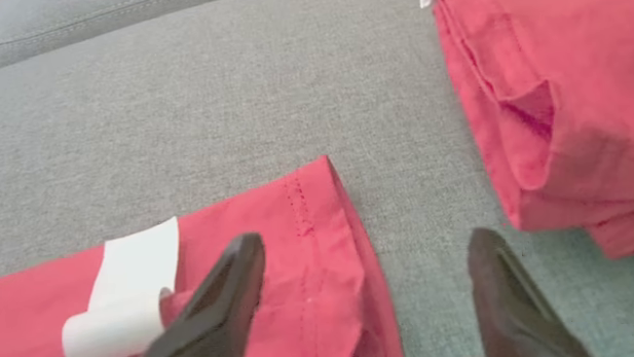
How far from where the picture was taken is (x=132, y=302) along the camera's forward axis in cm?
13.6

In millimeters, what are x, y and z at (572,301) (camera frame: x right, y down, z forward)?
(73, 35, 138)

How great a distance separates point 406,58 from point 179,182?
4.60 inches

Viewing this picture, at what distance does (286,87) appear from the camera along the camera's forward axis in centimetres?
24.1

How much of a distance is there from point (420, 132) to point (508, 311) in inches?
4.91

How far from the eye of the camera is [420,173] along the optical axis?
0.602 ft

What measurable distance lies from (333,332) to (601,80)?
104 millimetres

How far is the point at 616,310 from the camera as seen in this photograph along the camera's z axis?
13.4 cm

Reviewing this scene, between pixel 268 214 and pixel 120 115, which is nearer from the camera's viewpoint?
pixel 268 214

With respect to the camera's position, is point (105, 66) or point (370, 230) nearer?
point (370, 230)

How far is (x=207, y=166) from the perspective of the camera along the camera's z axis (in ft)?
0.696

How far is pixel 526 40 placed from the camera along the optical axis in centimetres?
16.2

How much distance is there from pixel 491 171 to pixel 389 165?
0.044 meters

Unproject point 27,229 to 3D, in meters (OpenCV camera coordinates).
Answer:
(-0.116, 0.021, 0.211)

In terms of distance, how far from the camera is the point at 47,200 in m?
0.221

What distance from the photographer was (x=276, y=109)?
0.756 feet

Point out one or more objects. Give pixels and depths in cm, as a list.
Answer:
- garment (317, 288): 14.8 cm

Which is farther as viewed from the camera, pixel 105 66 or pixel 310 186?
pixel 105 66
